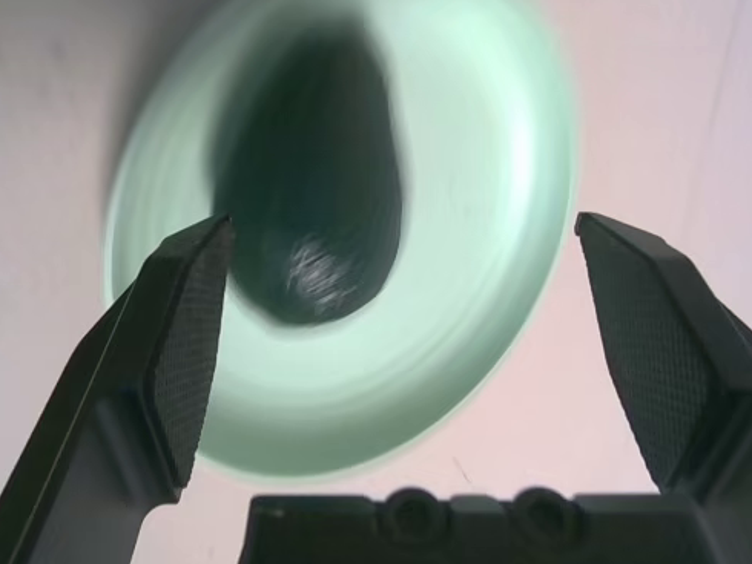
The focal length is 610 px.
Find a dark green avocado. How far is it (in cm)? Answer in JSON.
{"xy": [309, 183], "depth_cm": 19.4}
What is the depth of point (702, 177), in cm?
34.1
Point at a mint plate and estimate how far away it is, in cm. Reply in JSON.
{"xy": [487, 109], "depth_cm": 24.4}
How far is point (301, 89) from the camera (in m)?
0.192
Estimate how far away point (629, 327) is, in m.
0.102
